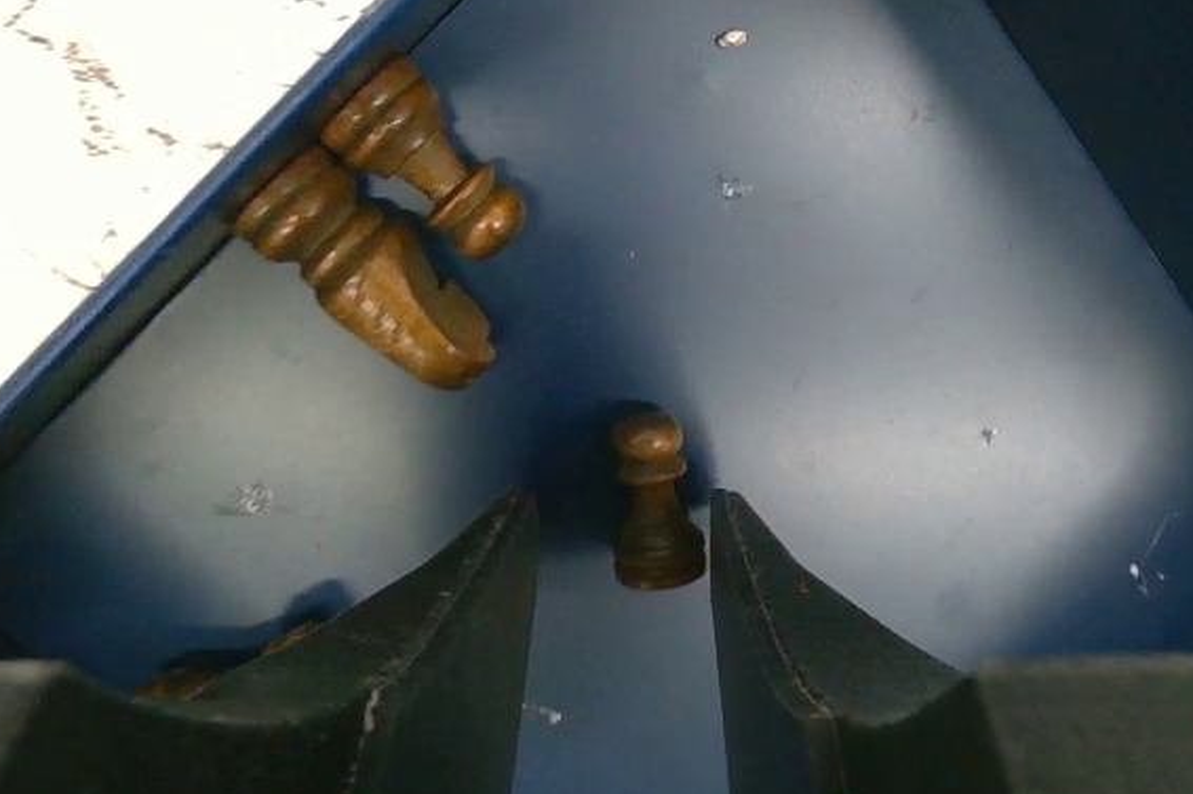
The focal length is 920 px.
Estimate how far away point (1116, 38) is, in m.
0.110
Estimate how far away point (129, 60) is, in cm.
12.6
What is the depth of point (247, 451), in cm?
14.5
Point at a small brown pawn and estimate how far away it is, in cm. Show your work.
Location: (660, 550)
Edges: (658, 413), (661, 588)
Apparent size = √((661 - 658)² + (588 - 413)²) = 175 px
Real size ≈ 2.8 cm
Distance from the camera = focal length · real size / apparent size = 920 · 2.8 / 175 = 14.7 cm
